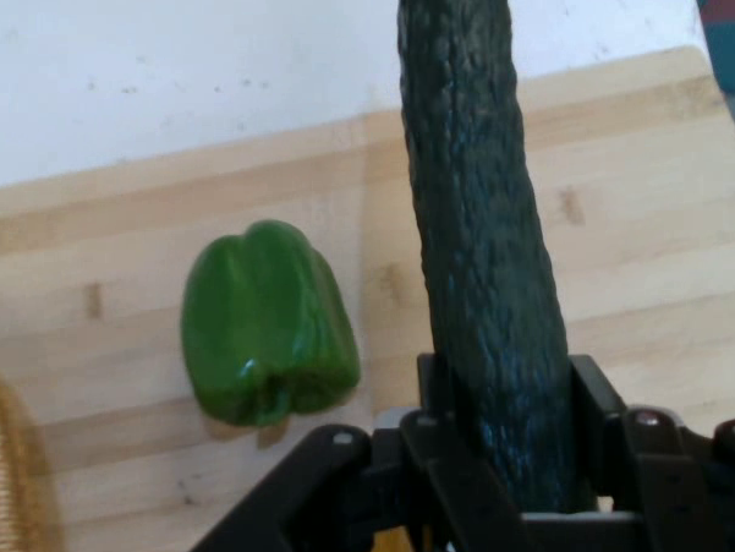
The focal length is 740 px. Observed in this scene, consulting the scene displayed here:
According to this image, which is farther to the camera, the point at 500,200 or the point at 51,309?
the point at 51,309

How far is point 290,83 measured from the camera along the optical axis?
445mm

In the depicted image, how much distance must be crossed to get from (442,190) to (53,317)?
288mm

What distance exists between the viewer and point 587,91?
1.355 feet

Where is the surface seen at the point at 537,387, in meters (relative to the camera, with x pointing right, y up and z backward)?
(0.036, -0.023, -0.156)

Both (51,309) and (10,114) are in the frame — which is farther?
(10,114)

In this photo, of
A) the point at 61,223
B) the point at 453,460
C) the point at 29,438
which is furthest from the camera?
the point at 61,223

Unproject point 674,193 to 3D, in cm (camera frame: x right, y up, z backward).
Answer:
(15.7, 4.2, -38.1)

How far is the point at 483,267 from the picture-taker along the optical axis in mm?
161

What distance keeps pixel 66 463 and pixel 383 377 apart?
156mm

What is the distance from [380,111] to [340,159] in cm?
4.0

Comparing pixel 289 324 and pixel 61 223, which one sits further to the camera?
pixel 61 223

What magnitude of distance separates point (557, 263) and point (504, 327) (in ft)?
0.74

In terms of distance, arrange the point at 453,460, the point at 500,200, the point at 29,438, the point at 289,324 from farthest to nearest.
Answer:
the point at 29,438
the point at 289,324
the point at 500,200
the point at 453,460

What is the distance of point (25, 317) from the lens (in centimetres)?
38.9

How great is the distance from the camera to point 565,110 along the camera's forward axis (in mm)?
409

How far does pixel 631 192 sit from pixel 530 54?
0.11m

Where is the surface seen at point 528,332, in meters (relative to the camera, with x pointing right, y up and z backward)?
(0.035, -0.012, -0.159)

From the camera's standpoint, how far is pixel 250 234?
32.9cm

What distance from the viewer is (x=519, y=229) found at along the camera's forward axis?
0.16 metres

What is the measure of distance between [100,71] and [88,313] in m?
0.17

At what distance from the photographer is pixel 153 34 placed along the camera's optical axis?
1.543 ft

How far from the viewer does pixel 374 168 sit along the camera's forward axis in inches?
15.95
